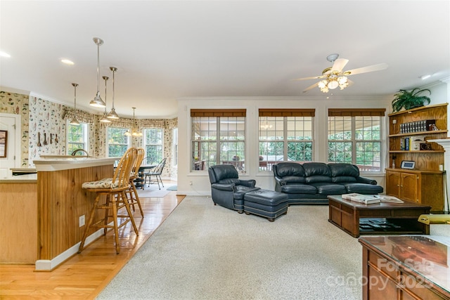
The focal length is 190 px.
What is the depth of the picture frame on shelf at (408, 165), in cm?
456.4
